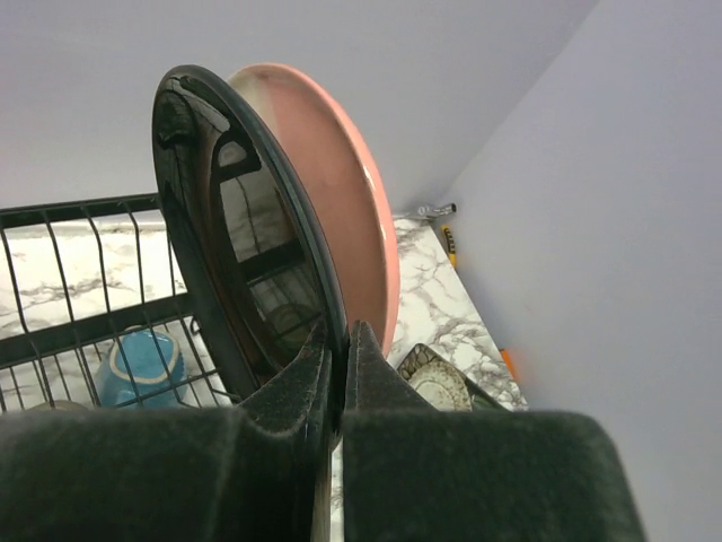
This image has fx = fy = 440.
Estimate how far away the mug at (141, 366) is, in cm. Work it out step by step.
Actual size ~ 6.0 cm
Opposite edges: (141, 328), (141, 398)
Apparent size = 398 - 328 = 70 px
Depth = focal length * actual size / apparent size = 440 * 6.0 / 70 = 37.7 cm
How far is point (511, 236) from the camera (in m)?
0.711
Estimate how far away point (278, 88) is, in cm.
22.9
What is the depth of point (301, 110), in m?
0.217
